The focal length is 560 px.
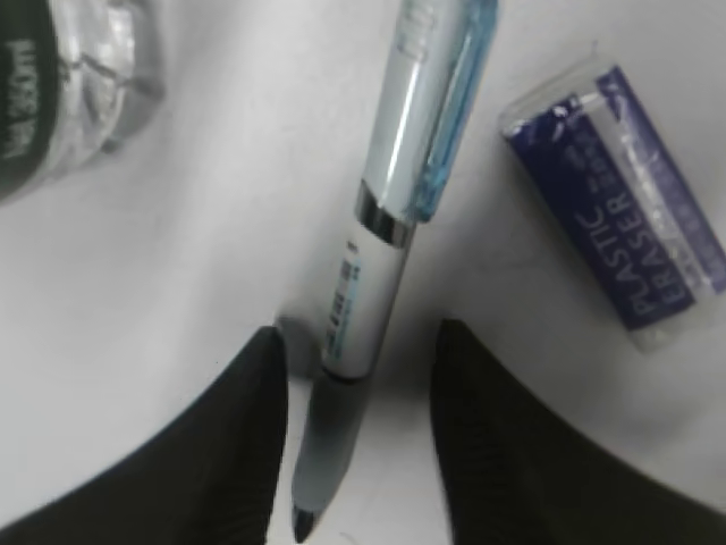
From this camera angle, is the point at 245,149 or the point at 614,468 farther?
the point at 245,149

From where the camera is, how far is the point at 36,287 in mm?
128

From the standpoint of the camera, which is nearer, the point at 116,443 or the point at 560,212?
the point at 560,212

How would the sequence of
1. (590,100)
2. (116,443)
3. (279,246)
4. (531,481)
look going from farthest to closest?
(116,443), (279,246), (590,100), (531,481)

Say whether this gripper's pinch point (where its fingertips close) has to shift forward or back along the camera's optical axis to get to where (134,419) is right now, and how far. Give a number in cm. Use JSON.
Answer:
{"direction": "forward", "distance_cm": 1.9}

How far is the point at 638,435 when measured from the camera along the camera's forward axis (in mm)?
117

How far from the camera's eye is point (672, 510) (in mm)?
60

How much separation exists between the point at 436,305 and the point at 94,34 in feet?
0.25

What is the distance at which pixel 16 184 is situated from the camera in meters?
0.08

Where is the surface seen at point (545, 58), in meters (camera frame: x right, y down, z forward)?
(0.029, -0.031, 0.090)

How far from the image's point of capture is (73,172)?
0.12 metres

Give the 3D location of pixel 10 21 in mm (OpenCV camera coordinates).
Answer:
(-41, -27, 65)

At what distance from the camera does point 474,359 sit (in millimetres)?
100

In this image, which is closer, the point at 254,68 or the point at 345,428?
the point at 254,68

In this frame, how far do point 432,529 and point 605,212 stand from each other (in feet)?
0.30

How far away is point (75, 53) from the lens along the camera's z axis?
8.2cm

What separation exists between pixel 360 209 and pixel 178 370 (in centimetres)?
6.1

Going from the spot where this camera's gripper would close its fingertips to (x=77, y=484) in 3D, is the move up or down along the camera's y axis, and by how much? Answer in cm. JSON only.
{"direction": "down", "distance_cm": 4.0}

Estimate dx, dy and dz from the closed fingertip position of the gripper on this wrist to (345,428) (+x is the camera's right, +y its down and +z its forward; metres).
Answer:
(-0.003, 0.013, 0.000)

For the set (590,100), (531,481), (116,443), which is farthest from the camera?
(116,443)

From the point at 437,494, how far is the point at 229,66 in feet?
0.34

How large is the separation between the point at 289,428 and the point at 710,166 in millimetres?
102

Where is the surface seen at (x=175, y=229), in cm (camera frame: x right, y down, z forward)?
(-3.9, -0.5, 11.4)

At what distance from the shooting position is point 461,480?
94mm

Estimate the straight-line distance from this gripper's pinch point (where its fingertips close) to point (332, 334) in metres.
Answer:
0.01

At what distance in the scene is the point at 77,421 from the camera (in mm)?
145

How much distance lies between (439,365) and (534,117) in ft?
0.16
